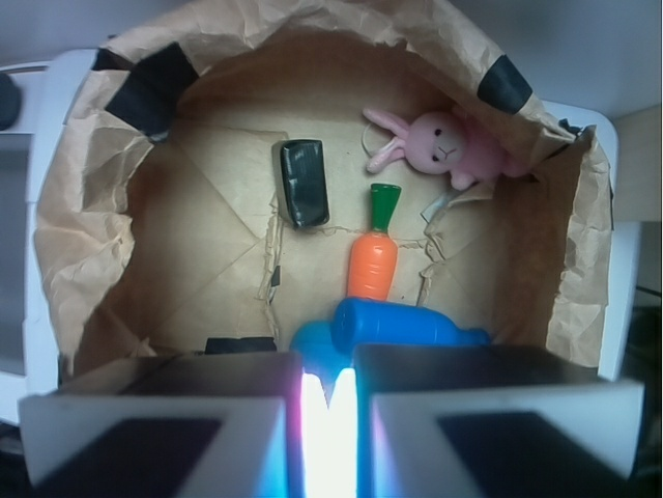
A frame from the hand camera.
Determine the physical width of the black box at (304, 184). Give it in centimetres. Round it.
I'd put it at 3 centimeters.
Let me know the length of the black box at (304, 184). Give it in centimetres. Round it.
Around 5 centimeters long.
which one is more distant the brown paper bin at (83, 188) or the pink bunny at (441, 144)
The pink bunny is more distant.
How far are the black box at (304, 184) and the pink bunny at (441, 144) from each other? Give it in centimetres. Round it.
About 9 centimeters.
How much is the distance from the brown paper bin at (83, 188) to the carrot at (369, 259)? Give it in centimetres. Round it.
roughly 16 centimeters
